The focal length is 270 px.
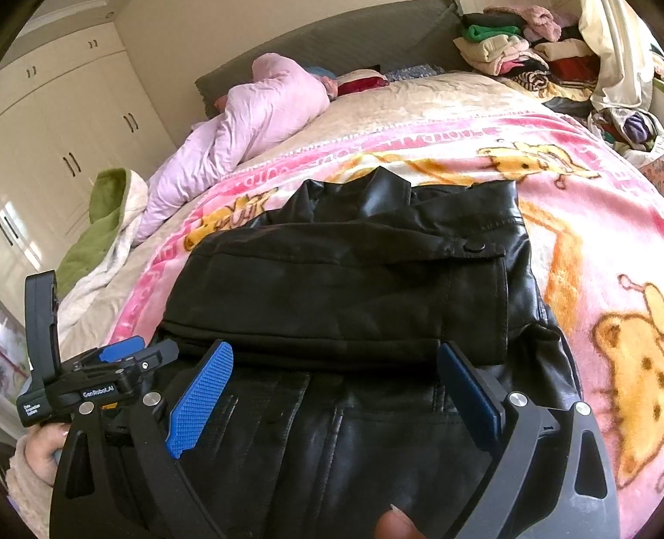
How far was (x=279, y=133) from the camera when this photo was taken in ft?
2.873

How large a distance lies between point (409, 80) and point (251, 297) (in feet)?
4.985

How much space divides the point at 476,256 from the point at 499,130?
454mm

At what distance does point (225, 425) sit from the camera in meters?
0.182

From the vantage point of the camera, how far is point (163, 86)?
1748 mm

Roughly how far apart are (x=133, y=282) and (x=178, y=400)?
0.636m

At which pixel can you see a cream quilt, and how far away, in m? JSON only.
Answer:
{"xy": [423, 104], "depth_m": 0.751}

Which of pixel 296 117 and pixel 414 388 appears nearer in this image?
pixel 414 388

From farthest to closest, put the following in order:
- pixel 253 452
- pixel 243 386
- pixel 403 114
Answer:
pixel 403 114 → pixel 243 386 → pixel 253 452

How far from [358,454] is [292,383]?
0.268ft

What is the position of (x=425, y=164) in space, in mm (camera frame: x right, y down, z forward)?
(146, -166, 377)

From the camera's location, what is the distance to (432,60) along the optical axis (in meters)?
1.256

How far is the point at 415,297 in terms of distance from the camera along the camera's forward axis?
0.184 metres

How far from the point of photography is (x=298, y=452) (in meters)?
0.153

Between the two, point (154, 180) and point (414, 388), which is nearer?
point (414, 388)

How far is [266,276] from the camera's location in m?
0.275

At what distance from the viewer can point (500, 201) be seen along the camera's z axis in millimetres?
221

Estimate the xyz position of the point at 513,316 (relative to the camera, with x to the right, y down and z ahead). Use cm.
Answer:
(13.1, 3.3, 15.6)
